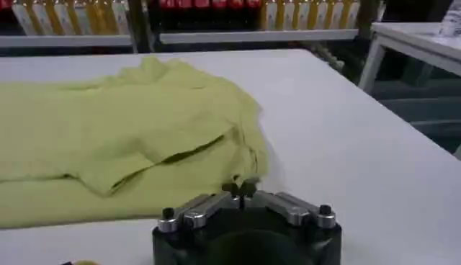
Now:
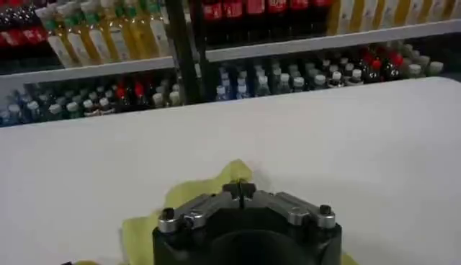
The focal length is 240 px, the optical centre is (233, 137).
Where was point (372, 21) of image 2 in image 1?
[291, 24]
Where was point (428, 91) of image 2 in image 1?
[290, 55]
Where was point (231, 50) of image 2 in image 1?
[181, 34]
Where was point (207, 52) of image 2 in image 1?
[161, 34]
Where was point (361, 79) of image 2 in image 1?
hidden
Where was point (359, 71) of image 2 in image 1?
hidden
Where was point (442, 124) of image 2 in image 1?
[285, 68]
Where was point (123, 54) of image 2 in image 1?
[85, 29]
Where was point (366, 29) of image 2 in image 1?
[287, 29]
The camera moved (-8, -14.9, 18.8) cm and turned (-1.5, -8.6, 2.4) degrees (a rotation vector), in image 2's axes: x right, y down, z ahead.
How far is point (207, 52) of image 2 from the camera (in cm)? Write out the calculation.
Match in image 1: (161, 34)
Lens distortion: small
Corrected for the turn = (161, 34) rotated by (1.5, 8.6, -2.4) degrees = (194, 32)
Shift in y = 32 − 52 = -20 px
Pixels from centre = 32 − 137 = -105 px
Depth = (focal length × move down − pixels from centre × move ahead) ÷ shift = (240 × (-14.9) − (-105) × 18.8) ÷ (-20) = (-3576 − (-1974)) ÷ (-20) = -1602 ÷ (-20) = 80.1 cm
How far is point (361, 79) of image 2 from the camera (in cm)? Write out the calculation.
Match in image 1: hidden, so can't triangulate
Estimated depth ≈ 91.1 cm
